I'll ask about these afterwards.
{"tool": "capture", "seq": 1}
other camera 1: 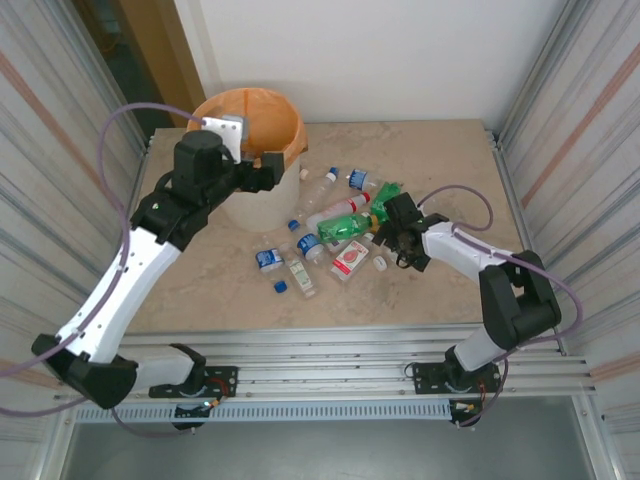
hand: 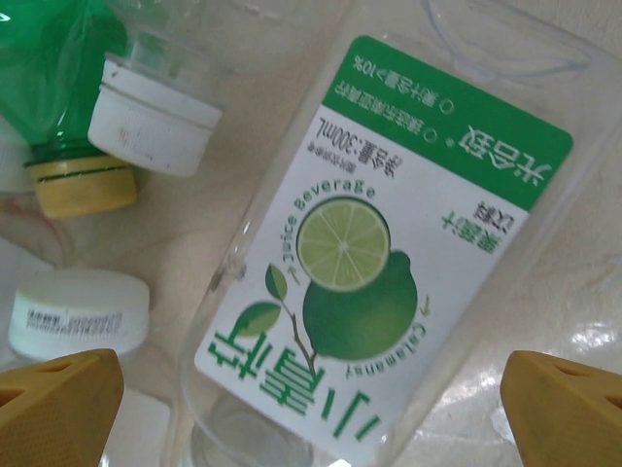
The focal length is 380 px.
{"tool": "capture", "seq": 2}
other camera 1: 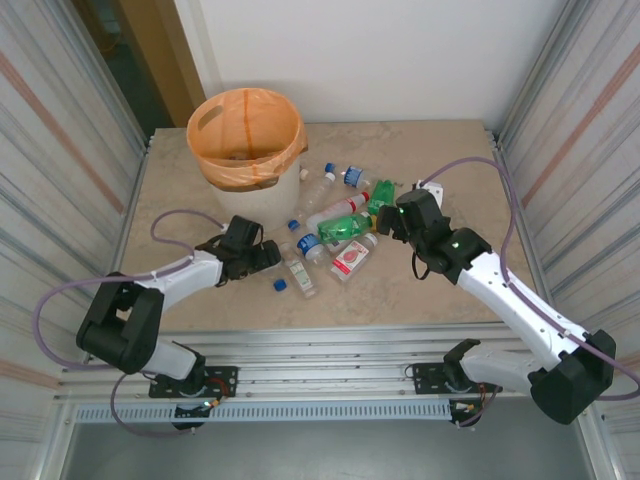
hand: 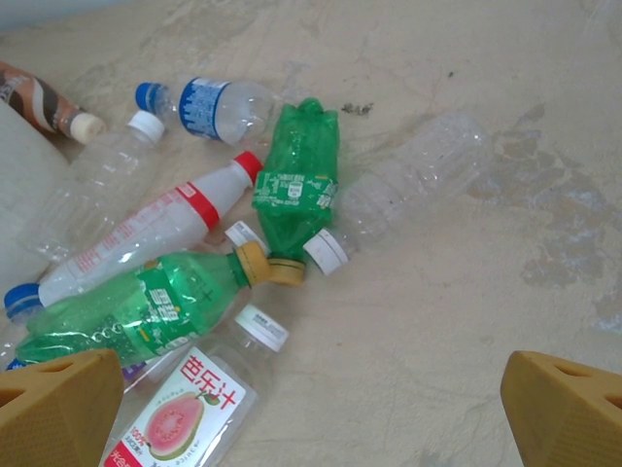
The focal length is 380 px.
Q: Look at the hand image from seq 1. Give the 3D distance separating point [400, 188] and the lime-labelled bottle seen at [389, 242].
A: That's roughly 1.3cm.
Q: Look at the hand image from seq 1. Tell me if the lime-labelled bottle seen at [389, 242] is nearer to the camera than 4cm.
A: no
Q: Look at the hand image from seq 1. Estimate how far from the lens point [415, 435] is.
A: Looks like 13.6cm.
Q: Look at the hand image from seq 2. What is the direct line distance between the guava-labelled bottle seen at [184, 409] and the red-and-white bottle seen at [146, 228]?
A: That's roughly 13.9cm.
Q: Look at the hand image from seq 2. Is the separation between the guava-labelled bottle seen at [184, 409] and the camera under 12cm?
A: no
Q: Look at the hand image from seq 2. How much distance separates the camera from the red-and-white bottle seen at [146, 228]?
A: 30.5cm or so.
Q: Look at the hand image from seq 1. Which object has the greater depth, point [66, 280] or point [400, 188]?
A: Point [66, 280] is the farther one.
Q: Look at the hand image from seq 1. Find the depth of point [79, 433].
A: The camera is 7.9cm from point [79, 433].
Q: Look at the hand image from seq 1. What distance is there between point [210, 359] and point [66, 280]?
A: The distance is about 5.9cm.
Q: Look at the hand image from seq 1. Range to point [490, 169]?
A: That's 8.1cm.
